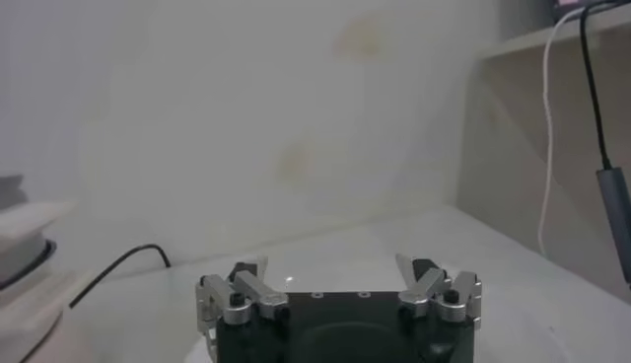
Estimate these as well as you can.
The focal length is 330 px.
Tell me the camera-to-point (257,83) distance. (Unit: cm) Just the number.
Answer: 52.2
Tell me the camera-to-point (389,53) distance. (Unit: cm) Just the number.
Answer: 54.0
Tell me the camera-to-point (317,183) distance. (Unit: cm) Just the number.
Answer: 58.0
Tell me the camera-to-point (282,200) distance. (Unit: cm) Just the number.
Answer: 57.9
